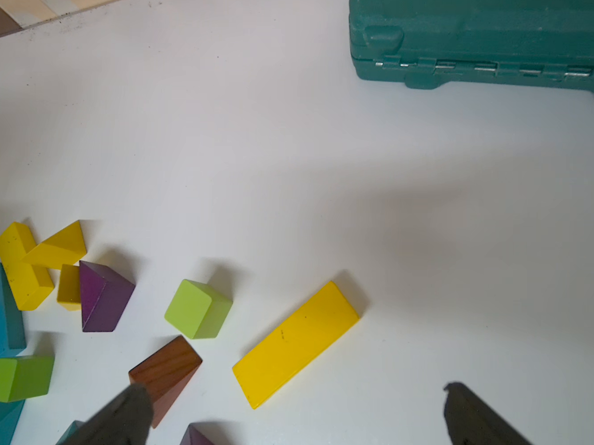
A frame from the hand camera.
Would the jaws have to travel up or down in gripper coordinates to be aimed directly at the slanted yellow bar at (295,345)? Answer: Down
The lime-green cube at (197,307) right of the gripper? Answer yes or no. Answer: No
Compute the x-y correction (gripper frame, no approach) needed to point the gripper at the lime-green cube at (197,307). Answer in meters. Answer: Left by 0.068 meters, then down by 0.050 meters
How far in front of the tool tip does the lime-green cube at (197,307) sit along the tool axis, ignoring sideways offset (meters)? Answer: 0.102 meters
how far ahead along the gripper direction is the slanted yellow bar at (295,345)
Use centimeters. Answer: 8.4 centimeters
